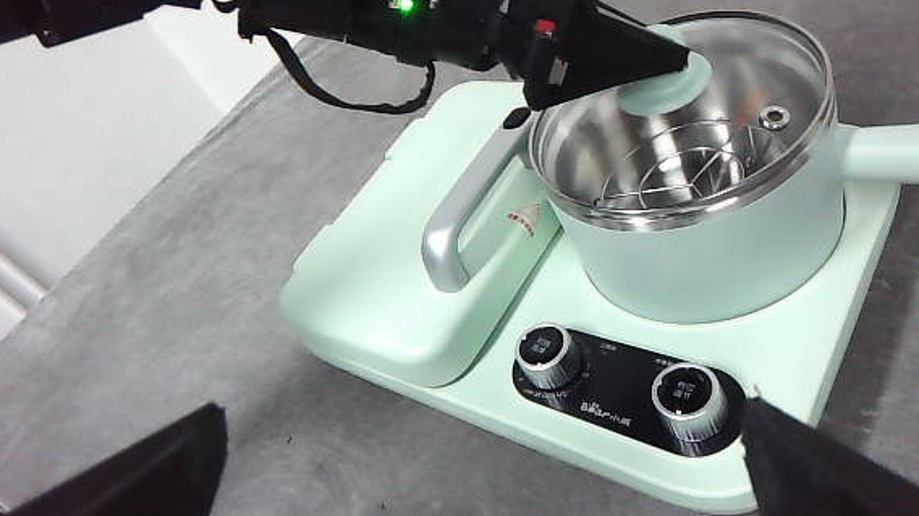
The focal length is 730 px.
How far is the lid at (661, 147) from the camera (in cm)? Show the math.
Real span ≈ 15.0 cm
Endpoints: (571, 212), (813, 39)
Apparent span = √((813 - 571)² + (212 - 39)²) = 297 px
Depth = focal length · real span / apparent span = 730 · 15.0 / 297 = 36.9 cm
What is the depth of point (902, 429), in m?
0.374
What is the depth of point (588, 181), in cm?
42.9
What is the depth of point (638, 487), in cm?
37.1
